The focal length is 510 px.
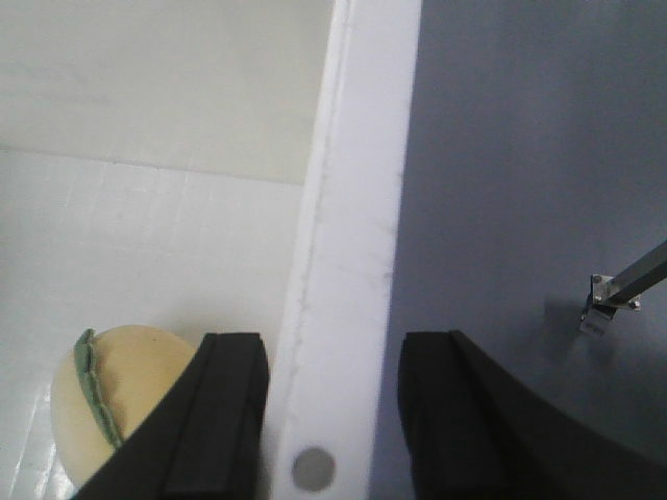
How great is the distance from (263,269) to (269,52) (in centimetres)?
14.0

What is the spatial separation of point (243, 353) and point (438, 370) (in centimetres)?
3.7

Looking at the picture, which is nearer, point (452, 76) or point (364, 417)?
point (364, 417)

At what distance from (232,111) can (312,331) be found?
199 mm

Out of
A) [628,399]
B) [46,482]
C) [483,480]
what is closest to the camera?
[483,480]

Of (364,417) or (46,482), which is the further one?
(46,482)

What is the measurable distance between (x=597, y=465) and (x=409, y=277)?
1092mm

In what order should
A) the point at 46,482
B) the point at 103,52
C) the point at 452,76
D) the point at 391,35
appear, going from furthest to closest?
1. the point at 452,76
2. the point at 46,482
3. the point at 103,52
4. the point at 391,35

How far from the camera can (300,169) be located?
321 mm

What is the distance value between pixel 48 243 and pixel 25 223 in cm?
2.2

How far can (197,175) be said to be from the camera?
343 mm

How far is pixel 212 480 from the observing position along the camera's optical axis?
0.229 feet

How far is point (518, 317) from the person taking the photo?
44.67 inches

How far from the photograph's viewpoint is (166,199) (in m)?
0.34

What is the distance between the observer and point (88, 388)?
0.774ft

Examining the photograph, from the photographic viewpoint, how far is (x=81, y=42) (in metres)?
0.23

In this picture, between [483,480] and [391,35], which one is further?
[391,35]

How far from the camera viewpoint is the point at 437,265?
3.830 ft

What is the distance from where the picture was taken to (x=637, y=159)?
119.7cm

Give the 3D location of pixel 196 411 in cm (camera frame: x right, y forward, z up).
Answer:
(-2.2, 8.4, -2.9)

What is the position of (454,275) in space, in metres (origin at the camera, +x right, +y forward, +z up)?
(0.277, 1.167, -0.097)

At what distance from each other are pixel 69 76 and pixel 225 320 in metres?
0.16

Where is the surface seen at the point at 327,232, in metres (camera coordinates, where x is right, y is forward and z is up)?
(-0.001, 0.107, 0.000)
